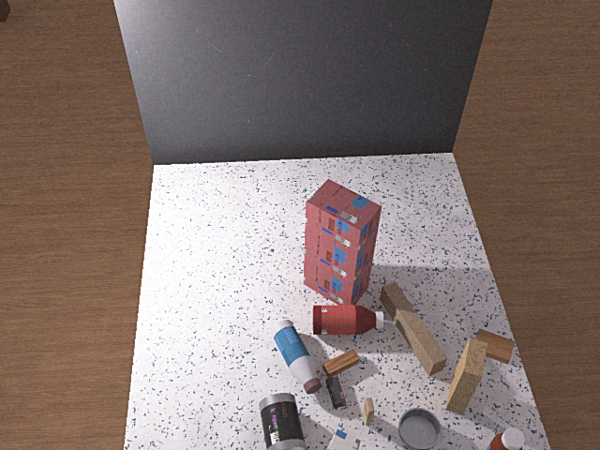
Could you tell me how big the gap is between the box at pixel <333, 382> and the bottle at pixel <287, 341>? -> about 1.3 cm
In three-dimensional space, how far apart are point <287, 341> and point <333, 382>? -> about 10.7 cm
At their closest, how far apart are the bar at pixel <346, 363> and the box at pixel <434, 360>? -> about 10.1 cm
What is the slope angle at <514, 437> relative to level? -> about 0°
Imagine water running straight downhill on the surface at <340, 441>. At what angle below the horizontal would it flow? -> about 0°
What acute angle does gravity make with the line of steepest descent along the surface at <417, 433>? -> about 90°
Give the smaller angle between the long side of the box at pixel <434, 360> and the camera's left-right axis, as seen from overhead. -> about 65°
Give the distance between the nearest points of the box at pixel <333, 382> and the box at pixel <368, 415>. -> about 3.1 cm
